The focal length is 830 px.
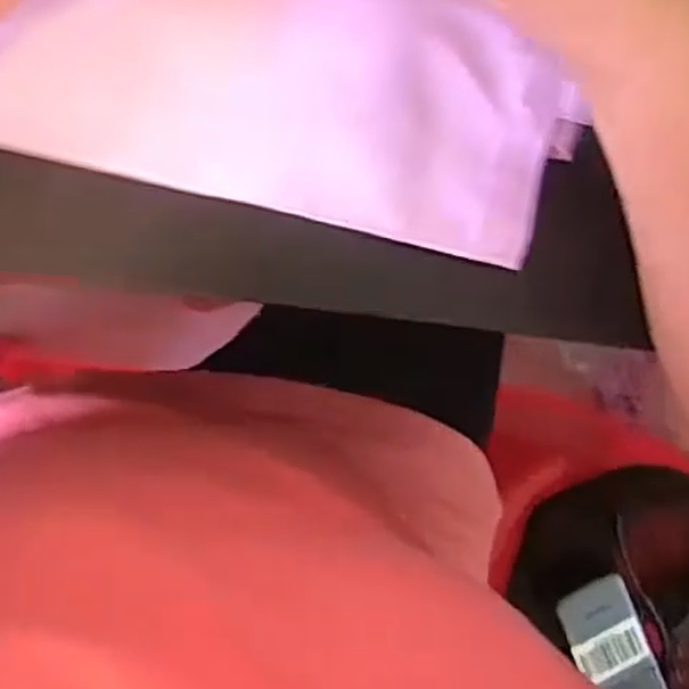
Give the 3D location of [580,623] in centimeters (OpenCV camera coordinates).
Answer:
(16.0, 19.0, 57.6)

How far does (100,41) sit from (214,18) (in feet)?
0.13

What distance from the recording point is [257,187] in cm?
29.5

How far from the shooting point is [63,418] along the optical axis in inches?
15.27

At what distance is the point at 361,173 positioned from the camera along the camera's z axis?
293 millimetres

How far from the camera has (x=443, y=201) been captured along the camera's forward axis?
0.963ft

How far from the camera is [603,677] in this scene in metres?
0.58

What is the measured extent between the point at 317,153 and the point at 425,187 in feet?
0.13

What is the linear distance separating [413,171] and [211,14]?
0.09m

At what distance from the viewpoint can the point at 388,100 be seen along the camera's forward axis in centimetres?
28.6

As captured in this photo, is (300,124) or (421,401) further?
(421,401)

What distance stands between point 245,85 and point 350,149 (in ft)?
0.14

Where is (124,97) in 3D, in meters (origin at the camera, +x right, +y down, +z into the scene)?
(-0.075, -0.084, 0.282)

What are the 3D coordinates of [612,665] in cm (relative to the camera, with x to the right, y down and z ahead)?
(18.3, 22.0, 57.9)

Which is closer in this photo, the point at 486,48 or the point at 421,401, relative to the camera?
the point at 486,48

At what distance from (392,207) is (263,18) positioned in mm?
78

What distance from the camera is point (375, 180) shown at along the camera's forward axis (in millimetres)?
293

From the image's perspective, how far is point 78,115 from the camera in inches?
10.92

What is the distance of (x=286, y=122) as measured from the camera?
0.29 meters

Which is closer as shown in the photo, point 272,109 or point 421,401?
point 272,109

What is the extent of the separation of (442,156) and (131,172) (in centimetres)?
10.8
